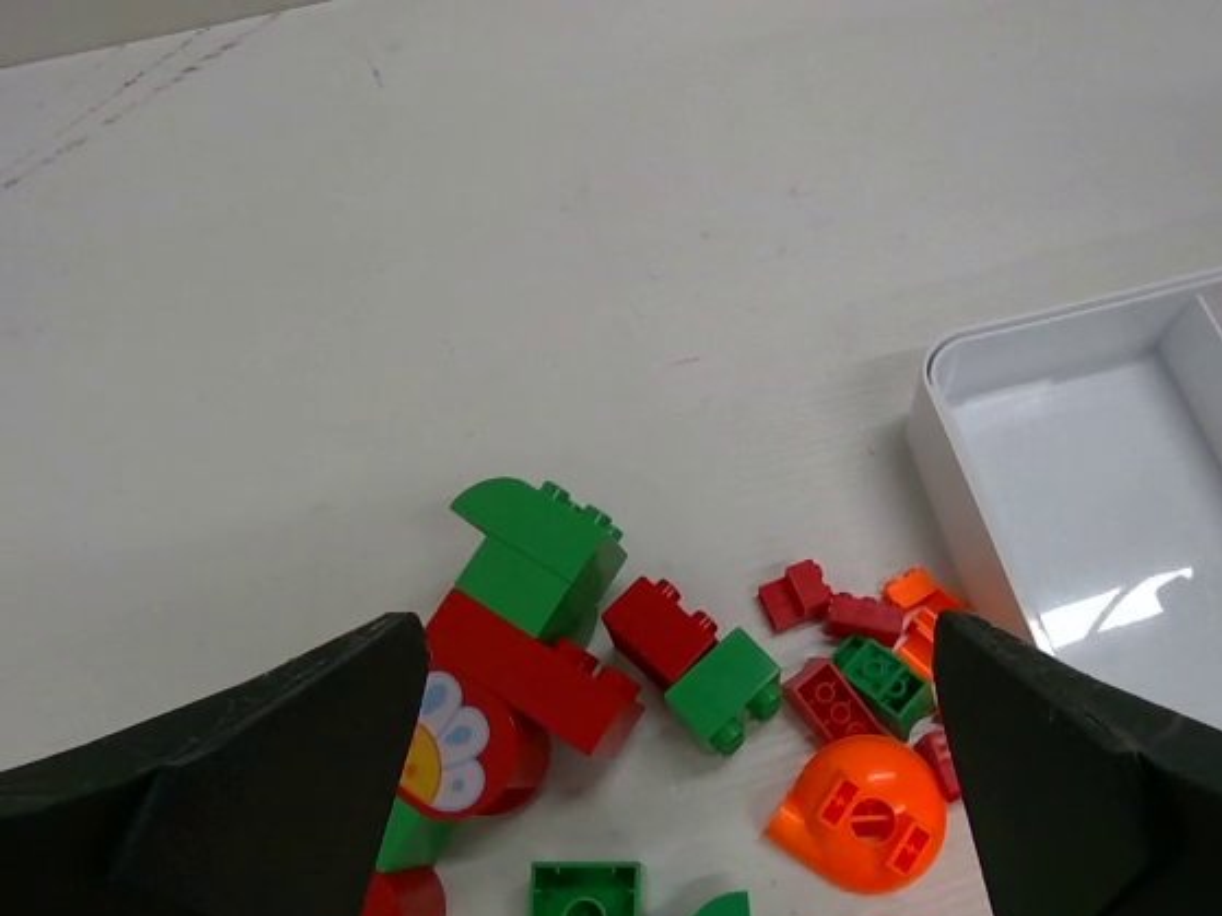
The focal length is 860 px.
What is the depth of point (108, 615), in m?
0.305
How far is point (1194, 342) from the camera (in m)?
0.302
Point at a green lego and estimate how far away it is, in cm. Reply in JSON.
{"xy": [584, 906], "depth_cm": 24.5}
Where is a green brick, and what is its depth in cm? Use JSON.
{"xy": [897, 694], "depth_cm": 26.6}
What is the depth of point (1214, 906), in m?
0.068
